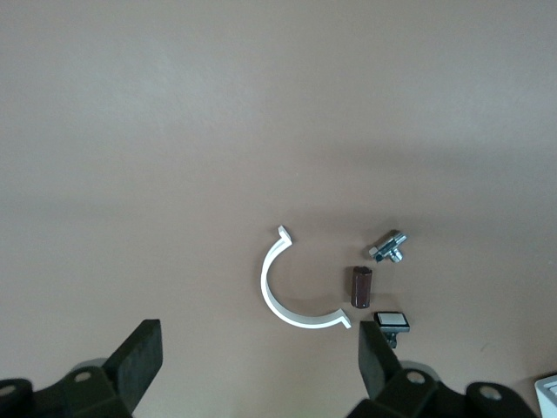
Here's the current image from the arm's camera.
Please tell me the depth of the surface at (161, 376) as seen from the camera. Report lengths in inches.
23.9
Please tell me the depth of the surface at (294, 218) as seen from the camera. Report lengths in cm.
52.4
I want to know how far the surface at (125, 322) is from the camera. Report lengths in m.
0.578
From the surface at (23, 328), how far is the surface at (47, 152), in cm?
31.9
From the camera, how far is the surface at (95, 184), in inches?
20.3
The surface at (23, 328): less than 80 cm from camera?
yes
